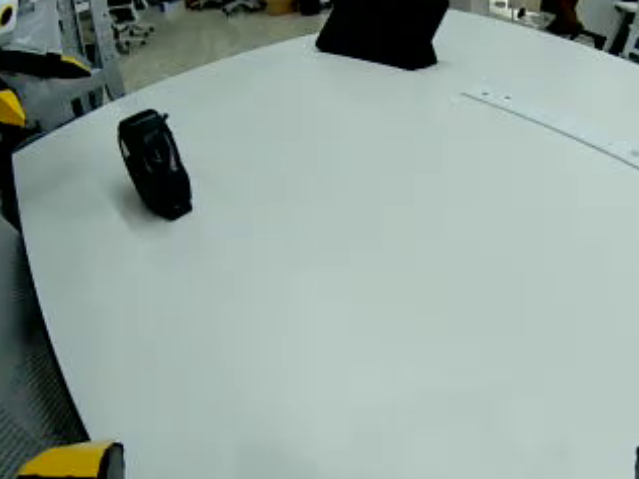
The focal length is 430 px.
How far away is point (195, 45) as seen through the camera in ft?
11.90

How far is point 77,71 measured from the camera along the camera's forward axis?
1.316 feet

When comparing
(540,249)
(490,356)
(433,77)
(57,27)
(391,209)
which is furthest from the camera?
(57,27)

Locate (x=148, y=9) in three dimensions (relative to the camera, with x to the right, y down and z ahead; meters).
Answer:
(-2.278, -2.960, 4.674)

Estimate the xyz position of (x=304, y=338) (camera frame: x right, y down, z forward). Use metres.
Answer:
(-0.010, 0.065, 0.276)

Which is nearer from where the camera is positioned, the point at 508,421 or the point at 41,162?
the point at 508,421

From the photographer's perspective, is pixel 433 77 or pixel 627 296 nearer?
pixel 627 296

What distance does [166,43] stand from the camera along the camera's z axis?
3873mm

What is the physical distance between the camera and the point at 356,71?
66.3 centimetres

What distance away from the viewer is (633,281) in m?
0.28

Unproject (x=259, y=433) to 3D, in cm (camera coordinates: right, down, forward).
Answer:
(-3.6, 11.0, 22.6)

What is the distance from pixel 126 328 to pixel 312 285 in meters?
0.14

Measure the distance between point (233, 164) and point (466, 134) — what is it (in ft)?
0.89

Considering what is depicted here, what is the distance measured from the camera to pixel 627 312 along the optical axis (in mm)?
262

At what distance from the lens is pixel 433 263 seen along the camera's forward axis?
12.58 inches

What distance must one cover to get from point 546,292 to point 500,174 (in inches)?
6.48

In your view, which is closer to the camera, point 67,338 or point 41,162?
point 67,338

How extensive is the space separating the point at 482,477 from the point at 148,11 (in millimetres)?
5928

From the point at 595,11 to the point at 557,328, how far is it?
525.7cm

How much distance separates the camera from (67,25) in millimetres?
1335

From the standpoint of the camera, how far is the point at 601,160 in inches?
16.94

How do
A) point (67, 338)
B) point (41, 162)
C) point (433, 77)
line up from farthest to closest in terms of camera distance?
1. point (433, 77)
2. point (41, 162)
3. point (67, 338)

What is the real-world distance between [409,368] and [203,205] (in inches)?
9.86
